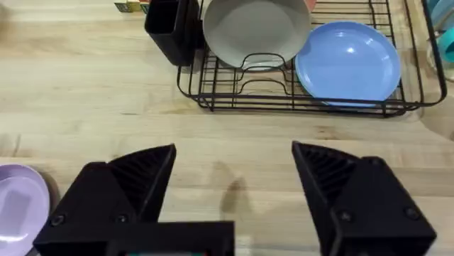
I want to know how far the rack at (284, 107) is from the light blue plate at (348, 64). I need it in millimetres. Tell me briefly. The distance from the rack at (284, 107) to the light blue plate at (348, 64) is 139 millimetres.
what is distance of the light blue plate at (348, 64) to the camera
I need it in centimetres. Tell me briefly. The light blue plate at (348, 64) has a depth from the camera of 47.6 centimetres.
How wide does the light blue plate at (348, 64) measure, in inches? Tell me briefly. Edge to edge, the light blue plate at (348, 64) spans 7.1 inches.
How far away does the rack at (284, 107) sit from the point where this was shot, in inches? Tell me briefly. The camera is separated from the rack at (284, 107) by 19.1 inches.
